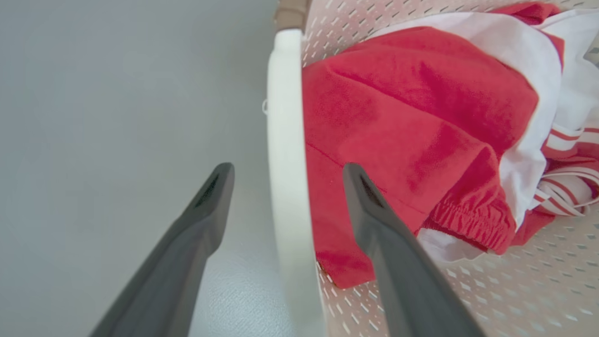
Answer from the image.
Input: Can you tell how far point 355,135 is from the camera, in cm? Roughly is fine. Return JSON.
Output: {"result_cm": 15}
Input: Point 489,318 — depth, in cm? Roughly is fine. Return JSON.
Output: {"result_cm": 17}
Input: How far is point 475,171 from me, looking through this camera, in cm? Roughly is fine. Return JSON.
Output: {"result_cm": 15}
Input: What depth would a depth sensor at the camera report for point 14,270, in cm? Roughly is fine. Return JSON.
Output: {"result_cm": 21}
